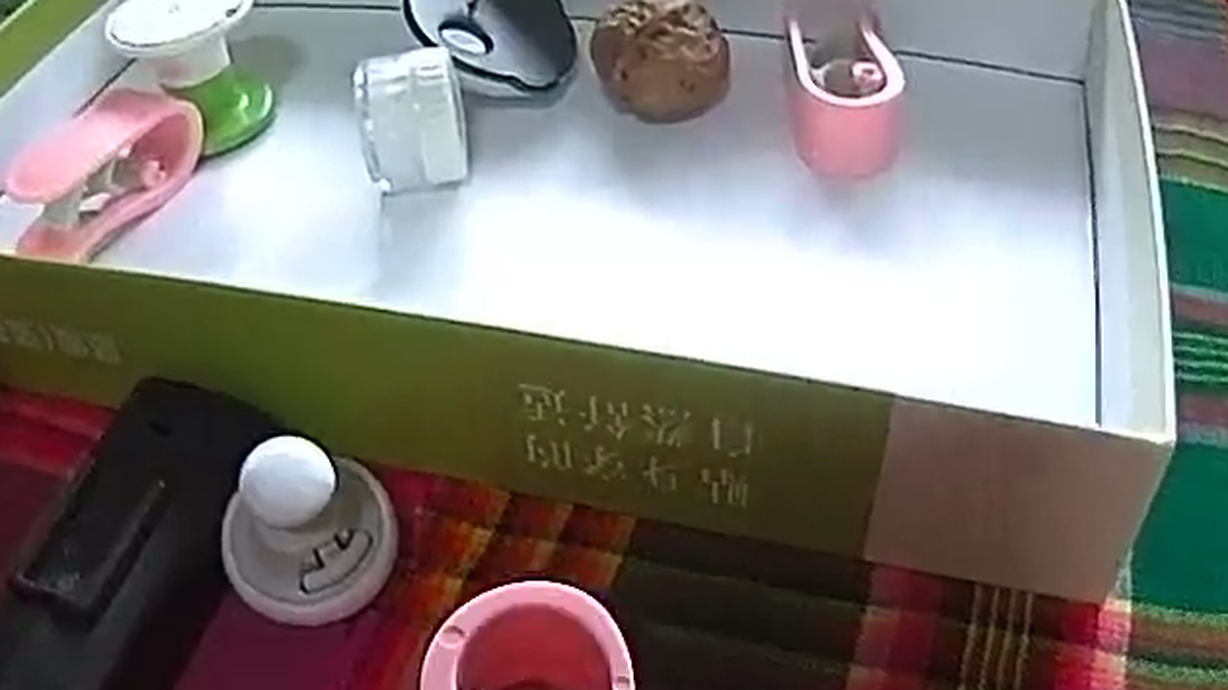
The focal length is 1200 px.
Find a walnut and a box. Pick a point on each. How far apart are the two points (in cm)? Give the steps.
Walnut: at (663, 55), depth ≈ 23.0 cm
Box: at (694, 268), depth ≈ 21.6 cm
Offset in the image plane ≈ 4.6 cm
Depth offset = 23.0 - 21.6 = 1.4 cm
Distance = sqrt(offset in the image plane^2 + depth offset^2) = sqrt(4.6^2 + 1.4^2) = 4.8 cm
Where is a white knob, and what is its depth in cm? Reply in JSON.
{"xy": [283, 486], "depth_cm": 15.4}
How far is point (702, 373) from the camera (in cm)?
15.0
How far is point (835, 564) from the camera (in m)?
0.170
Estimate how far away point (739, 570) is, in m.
0.172
